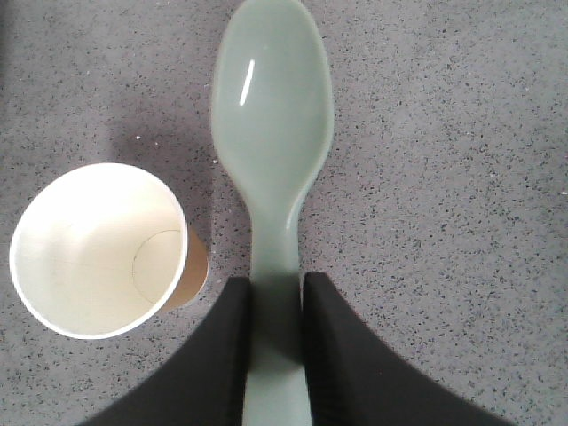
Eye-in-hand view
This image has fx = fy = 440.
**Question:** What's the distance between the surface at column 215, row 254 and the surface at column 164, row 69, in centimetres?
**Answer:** 17.6 cm.

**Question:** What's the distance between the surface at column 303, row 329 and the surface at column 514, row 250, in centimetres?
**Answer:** 28.7 cm.

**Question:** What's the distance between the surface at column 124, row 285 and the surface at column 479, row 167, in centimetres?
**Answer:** 29.1 cm.

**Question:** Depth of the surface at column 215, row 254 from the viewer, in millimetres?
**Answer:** 351 mm.

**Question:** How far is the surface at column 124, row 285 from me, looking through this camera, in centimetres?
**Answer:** 32.6 cm.

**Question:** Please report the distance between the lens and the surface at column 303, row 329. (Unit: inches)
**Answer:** 4.2 in.

